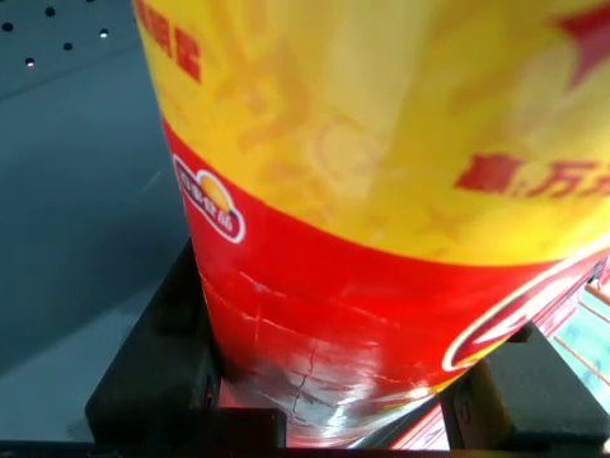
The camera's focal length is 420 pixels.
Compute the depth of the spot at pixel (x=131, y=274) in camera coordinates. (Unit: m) 0.215 metres
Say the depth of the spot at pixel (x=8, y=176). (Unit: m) 0.230 metres
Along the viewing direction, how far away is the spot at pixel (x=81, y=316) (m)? 0.203 metres
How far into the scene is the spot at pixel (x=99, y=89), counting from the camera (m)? 0.263 metres
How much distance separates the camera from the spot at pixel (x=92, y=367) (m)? 0.193 metres
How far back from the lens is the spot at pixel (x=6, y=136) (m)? 0.241 metres
